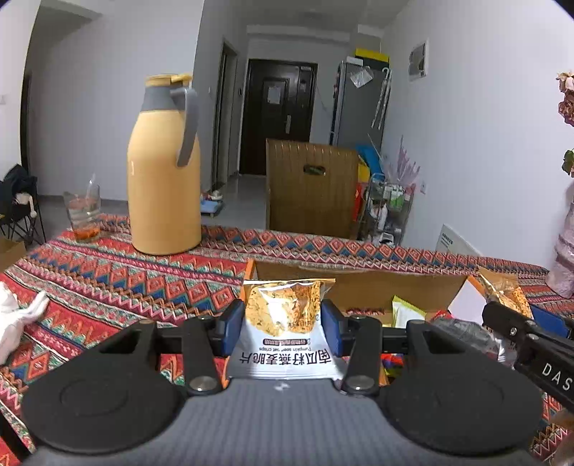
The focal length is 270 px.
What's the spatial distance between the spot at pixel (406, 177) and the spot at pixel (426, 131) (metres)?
0.438 metres

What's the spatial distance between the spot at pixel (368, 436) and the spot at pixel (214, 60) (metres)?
3.364 metres

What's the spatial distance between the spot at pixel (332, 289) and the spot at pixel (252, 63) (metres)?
4.728 metres

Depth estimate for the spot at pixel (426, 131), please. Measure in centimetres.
163.9 centimetres

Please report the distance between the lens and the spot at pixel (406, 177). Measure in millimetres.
1964 millimetres

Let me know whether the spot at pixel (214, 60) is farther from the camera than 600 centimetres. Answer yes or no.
no

